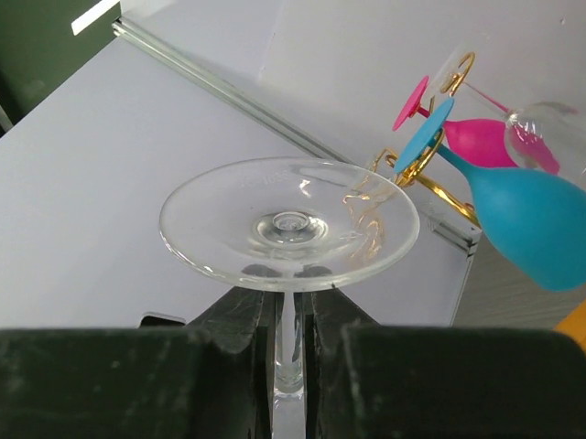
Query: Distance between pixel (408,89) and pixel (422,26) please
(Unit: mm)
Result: 117 millimeters
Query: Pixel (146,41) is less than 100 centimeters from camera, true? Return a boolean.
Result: True
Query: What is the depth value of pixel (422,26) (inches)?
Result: 22.9 inches
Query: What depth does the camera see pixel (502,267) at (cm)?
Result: 73.4 centimeters
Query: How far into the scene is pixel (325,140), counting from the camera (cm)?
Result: 89.2 centimeters
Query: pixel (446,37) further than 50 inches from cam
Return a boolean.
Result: False
